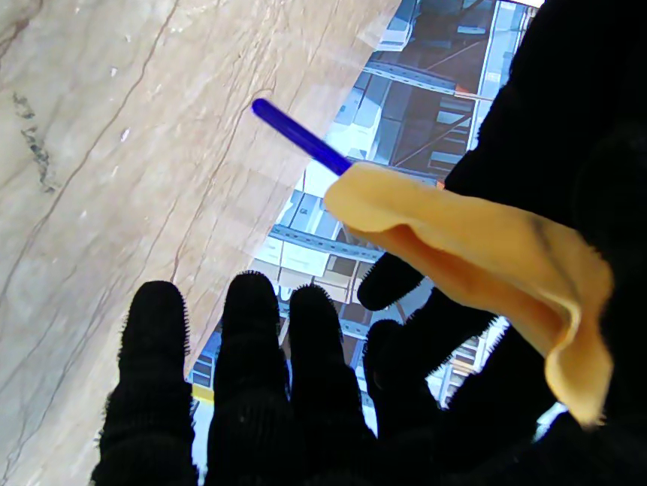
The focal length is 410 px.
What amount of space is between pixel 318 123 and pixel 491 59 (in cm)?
42.7

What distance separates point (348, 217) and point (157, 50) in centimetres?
16.7

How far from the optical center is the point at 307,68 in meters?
0.441

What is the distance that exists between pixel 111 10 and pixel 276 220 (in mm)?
398

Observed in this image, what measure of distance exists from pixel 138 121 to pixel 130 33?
0.142ft

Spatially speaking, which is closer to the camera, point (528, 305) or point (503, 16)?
point (528, 305)

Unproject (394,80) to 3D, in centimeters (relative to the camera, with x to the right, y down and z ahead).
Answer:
(12.7, -28.8, 72.3)

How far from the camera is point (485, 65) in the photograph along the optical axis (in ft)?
2.508

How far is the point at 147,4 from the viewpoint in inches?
7.43

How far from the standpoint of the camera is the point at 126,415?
10.4 centimetres

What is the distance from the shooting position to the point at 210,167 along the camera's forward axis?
31.4cm

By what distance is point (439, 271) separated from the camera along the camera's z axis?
0.317 ft

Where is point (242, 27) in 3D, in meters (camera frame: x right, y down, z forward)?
(-0.055, -0.147, 0.278)

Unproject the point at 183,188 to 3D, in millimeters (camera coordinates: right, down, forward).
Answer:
(-97, -38, 285)

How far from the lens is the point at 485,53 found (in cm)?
79.3

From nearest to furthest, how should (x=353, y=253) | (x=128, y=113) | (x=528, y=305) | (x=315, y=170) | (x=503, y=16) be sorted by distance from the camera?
(x=528, y=305) < (x=128, y=113) < (x=353, y=253) < (x=315, y=170) < (x=503, y=16)

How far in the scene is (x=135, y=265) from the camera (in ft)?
0.863

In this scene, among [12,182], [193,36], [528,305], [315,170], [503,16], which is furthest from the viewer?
[503,16]

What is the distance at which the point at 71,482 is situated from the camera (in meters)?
0.290

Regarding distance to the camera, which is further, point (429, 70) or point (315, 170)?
point (429, 70)

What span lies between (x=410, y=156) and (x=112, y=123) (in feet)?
1.617

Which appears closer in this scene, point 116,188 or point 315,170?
point 116,188

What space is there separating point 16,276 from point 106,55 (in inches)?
4.06
